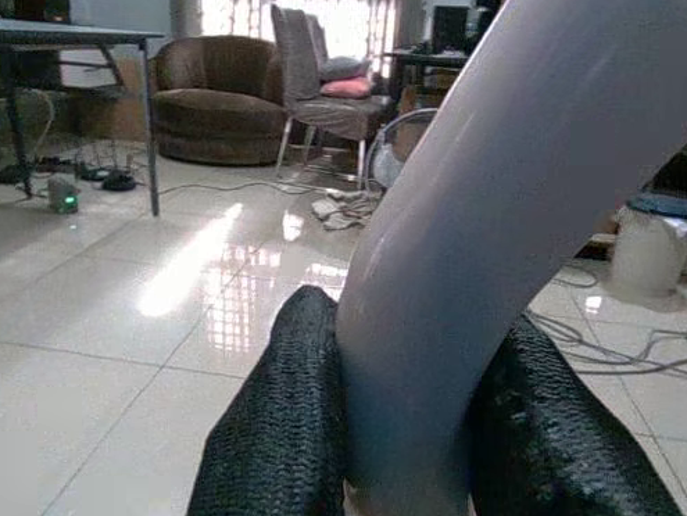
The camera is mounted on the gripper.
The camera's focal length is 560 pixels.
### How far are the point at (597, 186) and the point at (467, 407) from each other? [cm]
The distance of the point at (597, 186) from the point at (467, 407) is about 3.1 centimeters.

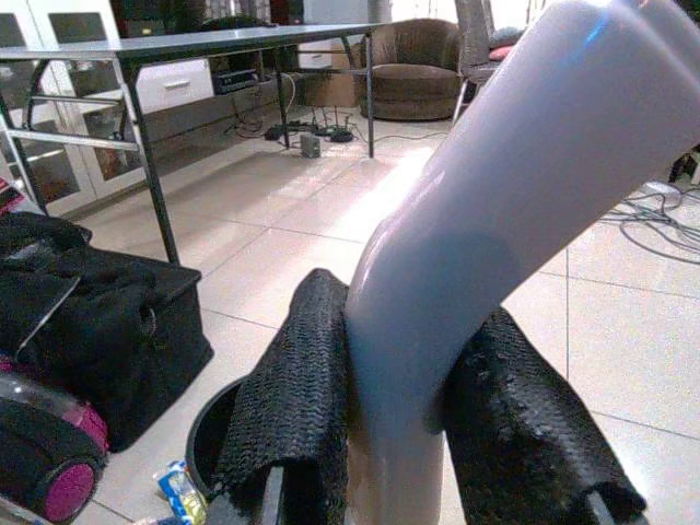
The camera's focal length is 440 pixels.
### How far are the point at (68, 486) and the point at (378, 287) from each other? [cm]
The distance of the point at (68, 486) from the point at (378, 287) is about 86.2 centimeters.

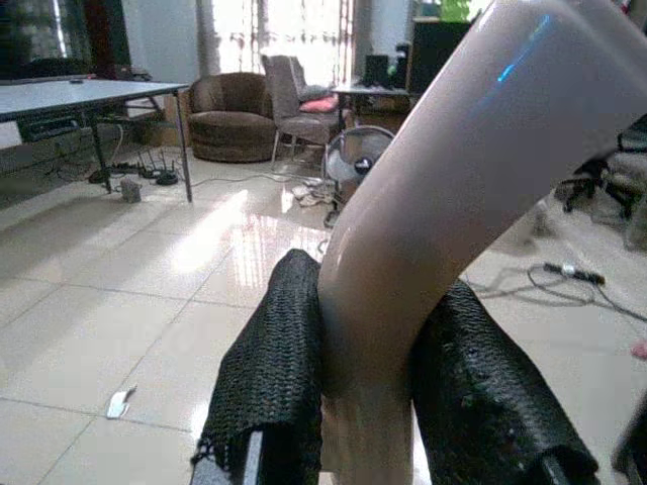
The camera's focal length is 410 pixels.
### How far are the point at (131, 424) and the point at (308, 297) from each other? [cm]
The distance of the point at (131, 424) from the point at (308, 297) is about 113.4 centimeters.

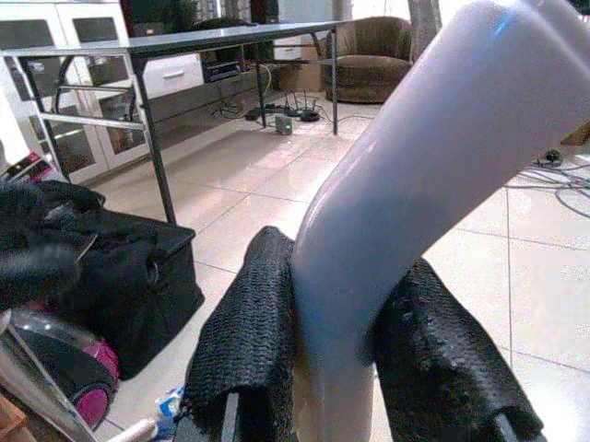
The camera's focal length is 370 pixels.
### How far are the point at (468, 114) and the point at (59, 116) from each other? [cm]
The distance of the point at (468, 114) from the point at (59, 116) is about 150.7 centimeters.

